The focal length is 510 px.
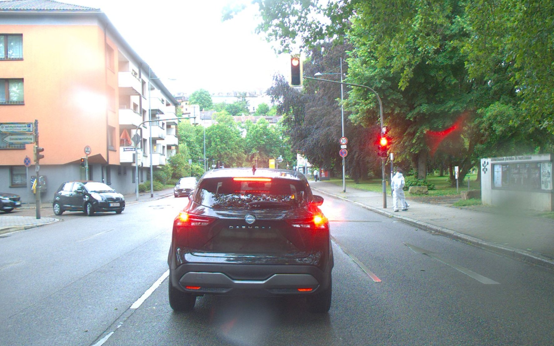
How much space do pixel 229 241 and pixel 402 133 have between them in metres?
31.6

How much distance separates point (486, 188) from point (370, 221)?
625 cm

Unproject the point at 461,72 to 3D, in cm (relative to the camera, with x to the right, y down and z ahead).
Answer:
(1181, -616, 3246)

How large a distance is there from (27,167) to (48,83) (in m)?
5.53

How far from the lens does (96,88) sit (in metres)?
33.3

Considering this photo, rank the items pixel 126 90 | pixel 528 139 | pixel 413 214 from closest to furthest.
pixel 413 214, pixel 528 139, pixel 126 90

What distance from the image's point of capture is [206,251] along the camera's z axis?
5.08 m

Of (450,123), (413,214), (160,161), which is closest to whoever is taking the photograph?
(413,214)

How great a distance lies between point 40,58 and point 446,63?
2582cm

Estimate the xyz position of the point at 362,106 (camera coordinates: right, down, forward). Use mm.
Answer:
(5671, -4221, 33654)

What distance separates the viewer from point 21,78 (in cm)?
3290

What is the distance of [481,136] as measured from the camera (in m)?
32.0

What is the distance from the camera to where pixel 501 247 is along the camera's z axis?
10.8 m

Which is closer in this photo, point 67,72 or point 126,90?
point 67,72

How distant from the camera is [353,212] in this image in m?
21.2

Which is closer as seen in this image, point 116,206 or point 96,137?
point 116,206

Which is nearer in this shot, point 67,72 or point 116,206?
point 116,206

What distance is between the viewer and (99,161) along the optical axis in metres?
34.4

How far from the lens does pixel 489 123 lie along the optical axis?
29.6m

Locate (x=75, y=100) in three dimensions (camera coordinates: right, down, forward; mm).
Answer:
(-13280, -4528, 33210)

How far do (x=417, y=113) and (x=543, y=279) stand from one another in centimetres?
2571

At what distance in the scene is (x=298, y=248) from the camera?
5.15 metres

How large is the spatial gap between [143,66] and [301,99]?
71.7 ft
